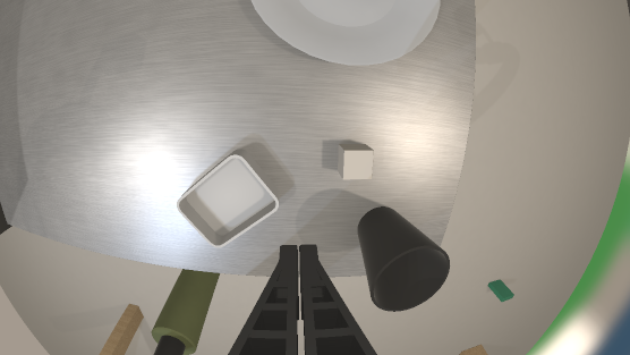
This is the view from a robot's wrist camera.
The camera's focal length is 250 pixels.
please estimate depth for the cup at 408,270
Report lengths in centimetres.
26.3 centimetres.

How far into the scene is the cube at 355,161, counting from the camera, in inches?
9.7 inches.

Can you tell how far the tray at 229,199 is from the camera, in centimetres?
27.4 centimetres.

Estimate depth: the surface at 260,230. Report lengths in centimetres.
29.5 centimetres.

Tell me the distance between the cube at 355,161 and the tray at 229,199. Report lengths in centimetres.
14.5 centimetres.

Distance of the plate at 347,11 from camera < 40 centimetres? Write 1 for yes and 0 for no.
1

